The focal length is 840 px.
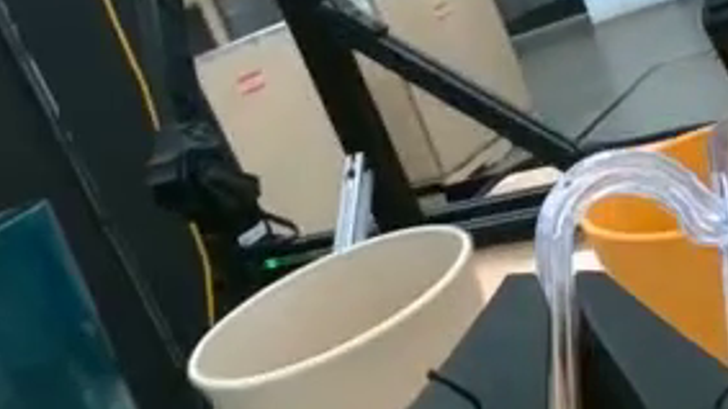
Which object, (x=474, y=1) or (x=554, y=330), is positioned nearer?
(x=554, y=330)

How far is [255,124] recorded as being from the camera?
353.3 centimetres

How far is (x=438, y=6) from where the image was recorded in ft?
13.89

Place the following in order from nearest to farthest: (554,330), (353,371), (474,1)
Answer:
(554,330)
(353,371)
(474,1)

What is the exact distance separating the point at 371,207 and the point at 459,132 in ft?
11.30

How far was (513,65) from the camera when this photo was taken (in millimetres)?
4486

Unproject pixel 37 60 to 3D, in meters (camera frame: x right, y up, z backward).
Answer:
(-0.932, 0.421, -2.531)

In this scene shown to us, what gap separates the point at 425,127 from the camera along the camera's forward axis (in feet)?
13.36

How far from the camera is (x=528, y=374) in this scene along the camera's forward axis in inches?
2.94

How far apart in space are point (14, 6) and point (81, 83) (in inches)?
10.91

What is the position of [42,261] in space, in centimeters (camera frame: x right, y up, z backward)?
(-9.2, -1.6, -25.6)

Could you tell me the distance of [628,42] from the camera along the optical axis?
15.885ft

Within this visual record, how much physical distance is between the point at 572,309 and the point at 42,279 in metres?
0.20

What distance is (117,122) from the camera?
266.8 centimetres

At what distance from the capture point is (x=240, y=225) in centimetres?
90.6

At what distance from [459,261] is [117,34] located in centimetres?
264.2

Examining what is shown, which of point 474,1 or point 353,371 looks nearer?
point 353,371

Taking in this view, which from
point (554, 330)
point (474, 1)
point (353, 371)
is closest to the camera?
point (554, 330)

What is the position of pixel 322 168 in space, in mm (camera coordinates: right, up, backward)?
(-168, 164, -3787)

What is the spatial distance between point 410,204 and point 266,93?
2940 millimetres

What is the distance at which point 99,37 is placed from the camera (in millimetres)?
2651
